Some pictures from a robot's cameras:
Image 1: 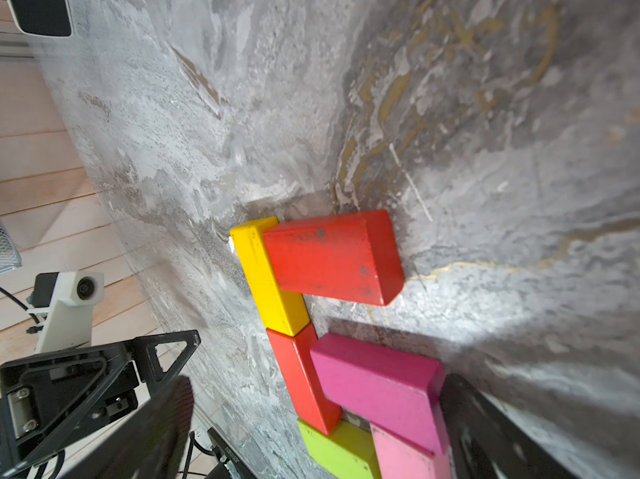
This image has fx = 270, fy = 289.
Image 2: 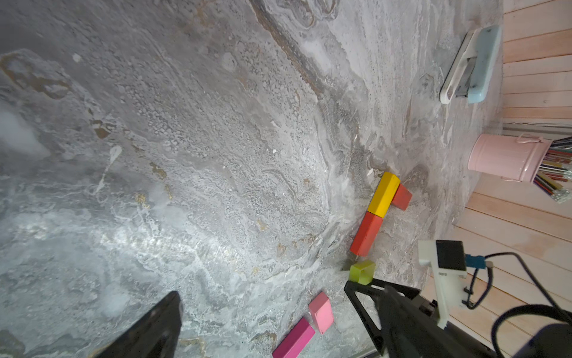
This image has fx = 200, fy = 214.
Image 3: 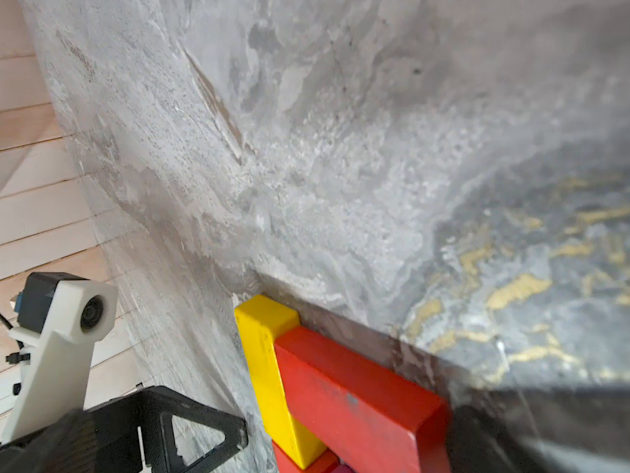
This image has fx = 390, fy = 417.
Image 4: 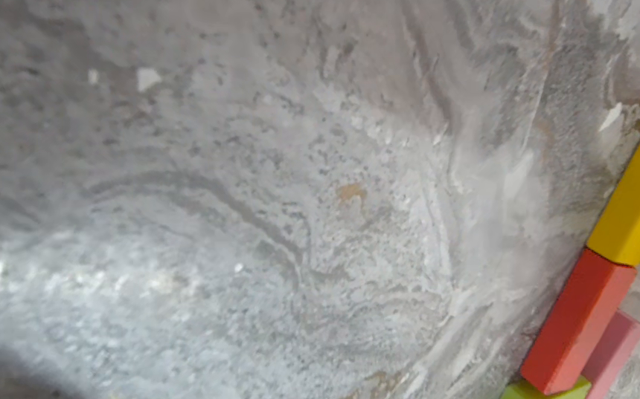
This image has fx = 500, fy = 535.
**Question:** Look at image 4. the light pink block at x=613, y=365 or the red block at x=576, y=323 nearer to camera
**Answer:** It's the red block.

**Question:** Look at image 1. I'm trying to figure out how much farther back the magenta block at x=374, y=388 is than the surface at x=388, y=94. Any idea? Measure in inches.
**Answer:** 1.2 in, approximately.

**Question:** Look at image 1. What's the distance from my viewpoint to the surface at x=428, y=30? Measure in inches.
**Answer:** About 2.7 in.

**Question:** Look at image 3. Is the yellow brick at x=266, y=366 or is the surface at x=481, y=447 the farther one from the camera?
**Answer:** The yellow brick at x=266, y=366 lies farther out.

